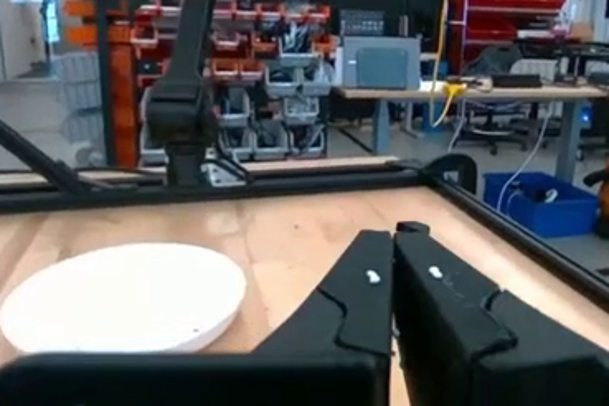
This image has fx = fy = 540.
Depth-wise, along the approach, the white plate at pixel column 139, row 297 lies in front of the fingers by 30.4 centimetres.
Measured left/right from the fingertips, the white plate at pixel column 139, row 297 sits 19.1 centimetres left.
